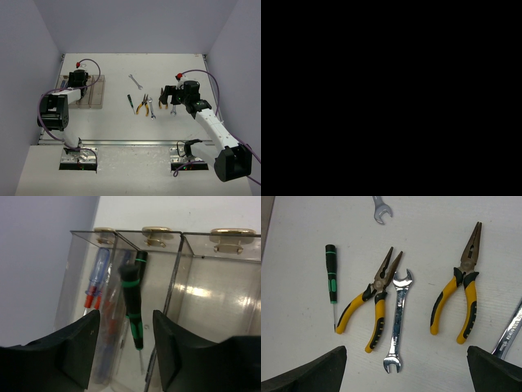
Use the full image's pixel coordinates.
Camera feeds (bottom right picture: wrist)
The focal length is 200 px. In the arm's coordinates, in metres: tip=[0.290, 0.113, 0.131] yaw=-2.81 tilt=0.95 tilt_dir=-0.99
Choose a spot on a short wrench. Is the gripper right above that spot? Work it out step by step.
Short wrench: at (397, 321)
Where the gripper would land: (440, 342)
Offset right in the picture ≈ -0.064 m
Offset up in the picture ≈ 0.032 m
Picture right, in the arm's axes = (cos(yaw), sin(yaw)) = (cos(-2.81), sin(-2.81)) = (-0.946, -0.326)
Picture up, in the arm's axes = (-sin(yaw), cos(yaw)) = (0.326, -0.946)
Move = offset right × picture right + offset up × picture up = -0.064 × (-0.946, -0.326) + 0.032 × (0.326, -0.946) = (0.071, -0.009) m
Goal = tip + move = (0.290, 0.113) + (0.071, -0.009) = (0.361, 0.104) m
Distance to move = √(0.071² + (-0.009)²) = 0.072 m
Lined up (within 0.02 m)? 0.072 ≥ 0.02, so no
